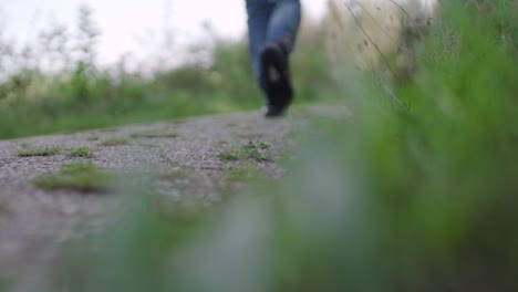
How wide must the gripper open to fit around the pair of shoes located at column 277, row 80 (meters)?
About 0.102 meters, judging by the image.
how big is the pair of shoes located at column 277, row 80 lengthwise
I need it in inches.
close to 11.4 inches
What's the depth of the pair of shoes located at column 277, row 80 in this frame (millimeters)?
I'd say 2901 millimeters.
